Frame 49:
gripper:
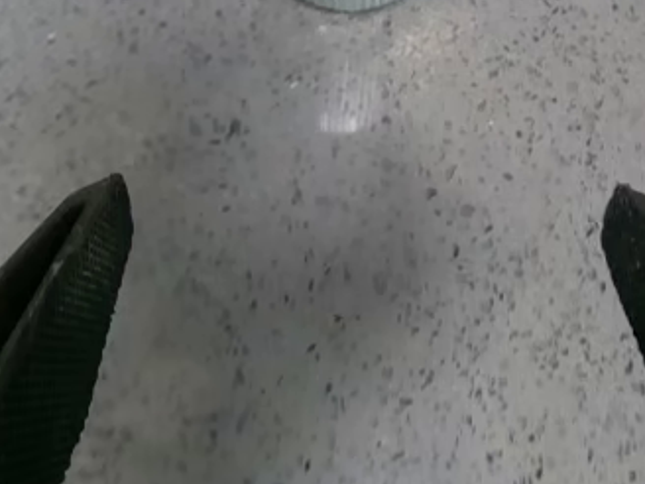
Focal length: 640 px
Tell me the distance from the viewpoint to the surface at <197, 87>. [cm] About 23.4 cm
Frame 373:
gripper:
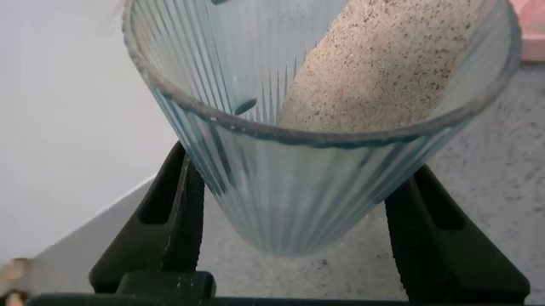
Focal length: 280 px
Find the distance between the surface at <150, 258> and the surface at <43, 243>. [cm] About 93.8 cm
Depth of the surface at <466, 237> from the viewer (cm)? About 7.4 cm
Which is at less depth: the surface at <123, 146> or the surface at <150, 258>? The surface at <150, 258>
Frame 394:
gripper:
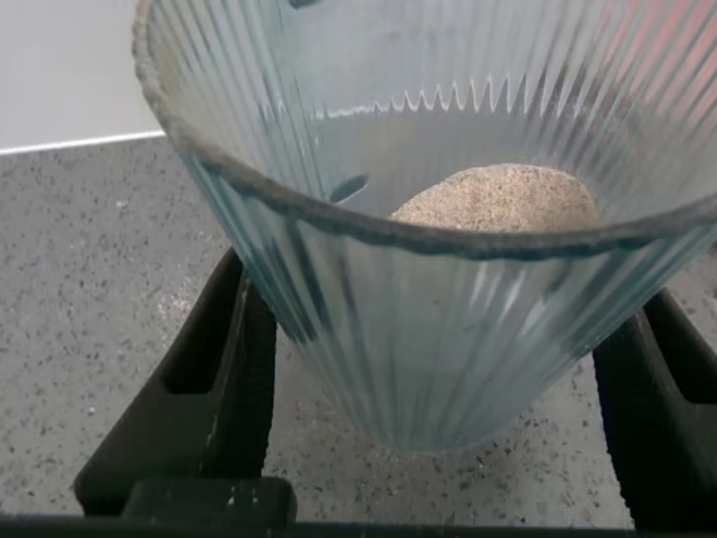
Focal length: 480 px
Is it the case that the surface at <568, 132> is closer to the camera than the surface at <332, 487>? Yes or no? Yes
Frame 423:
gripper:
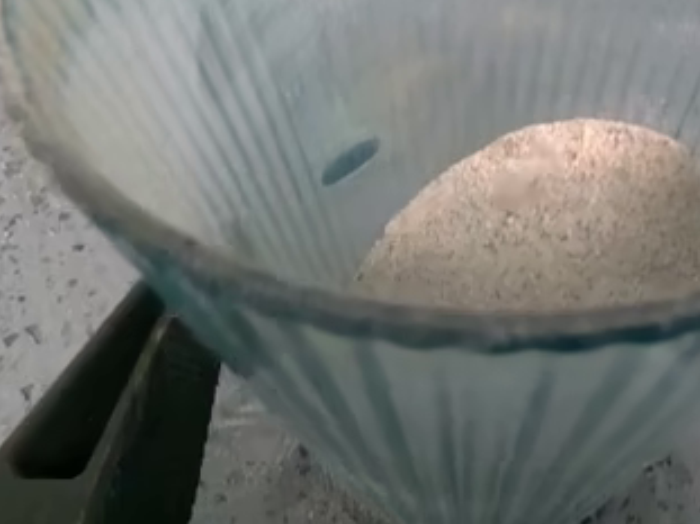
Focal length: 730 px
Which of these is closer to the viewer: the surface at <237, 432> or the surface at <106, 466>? The surface at <106, 466>
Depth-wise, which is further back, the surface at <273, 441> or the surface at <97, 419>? The surface at <273, 441>
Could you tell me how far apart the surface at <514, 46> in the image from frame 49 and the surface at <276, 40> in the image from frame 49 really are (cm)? About 9.0 cm
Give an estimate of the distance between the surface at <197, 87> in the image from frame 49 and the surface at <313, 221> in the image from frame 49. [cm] About 6.7 cm
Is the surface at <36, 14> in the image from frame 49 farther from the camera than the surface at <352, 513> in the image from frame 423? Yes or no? Yes
